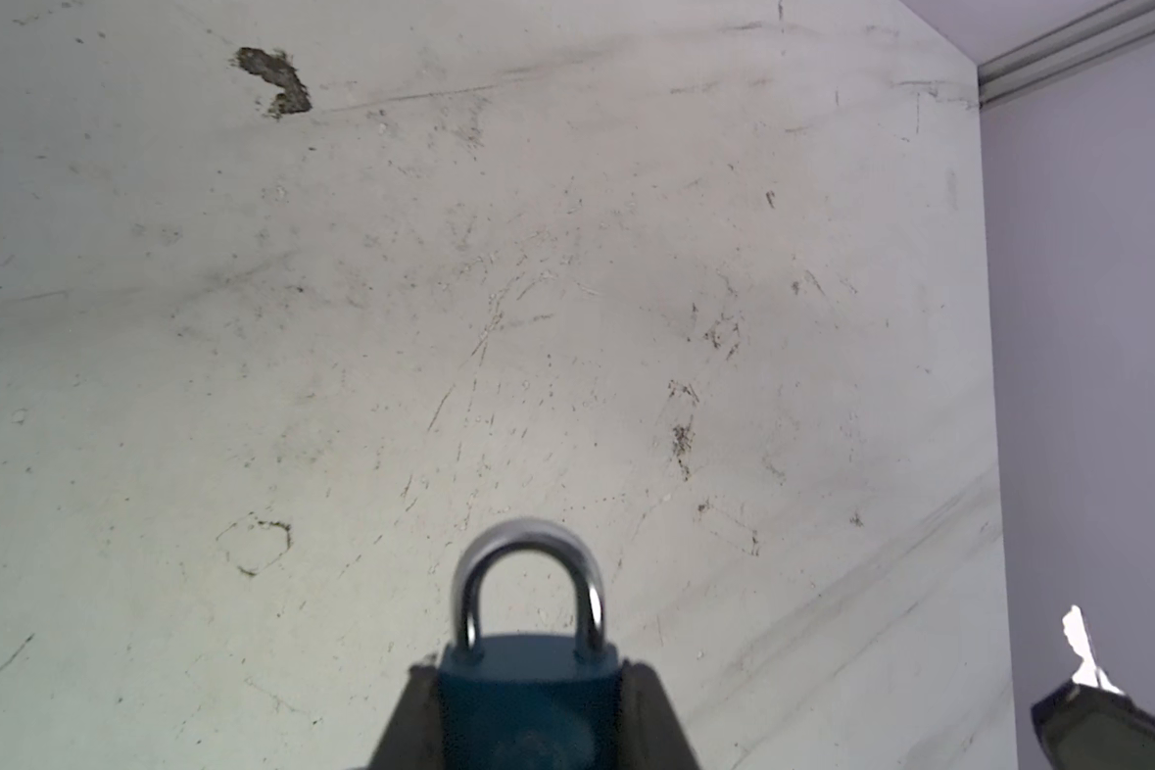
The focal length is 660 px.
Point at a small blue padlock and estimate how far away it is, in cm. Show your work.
Position in the image: (528, 690)
Edge pixels: (438, 685), (618, 685)
Size in pixels = 618 - 438 = 180 px
Actual size ~ 2.4 cm
Distance = focal length * actual size / size in pixels = 660 * 2.4 / 180 = 8.8 cm
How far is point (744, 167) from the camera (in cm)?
41.7
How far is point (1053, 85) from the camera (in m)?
0.607
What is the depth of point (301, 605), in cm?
24.5
